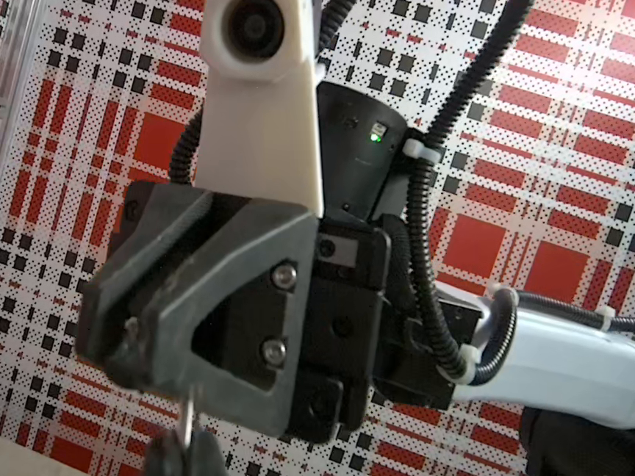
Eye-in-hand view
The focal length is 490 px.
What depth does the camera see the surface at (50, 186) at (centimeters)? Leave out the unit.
70.1
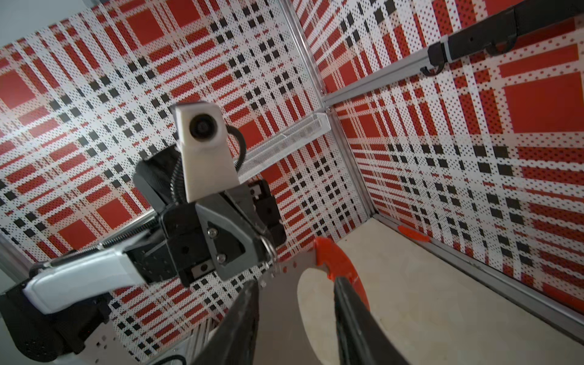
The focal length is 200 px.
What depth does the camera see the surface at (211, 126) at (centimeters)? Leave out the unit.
17.2
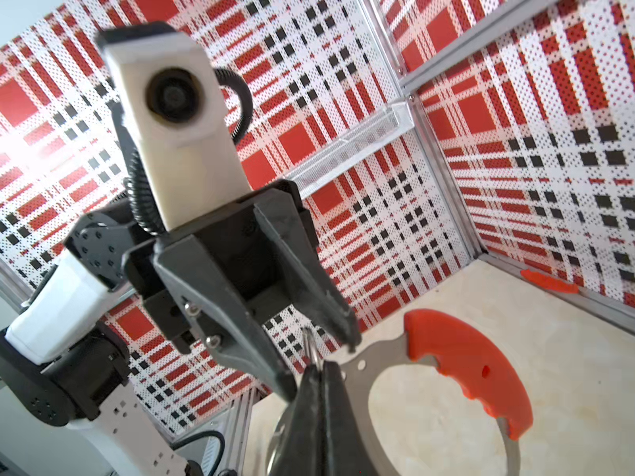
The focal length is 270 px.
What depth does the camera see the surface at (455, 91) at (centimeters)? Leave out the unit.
51.6
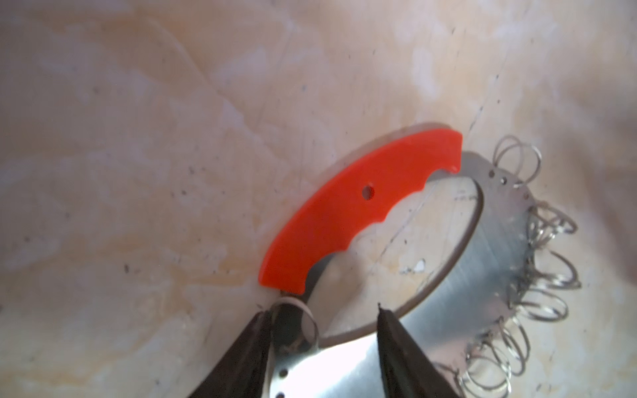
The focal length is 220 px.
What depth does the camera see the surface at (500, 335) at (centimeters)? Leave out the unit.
13.5
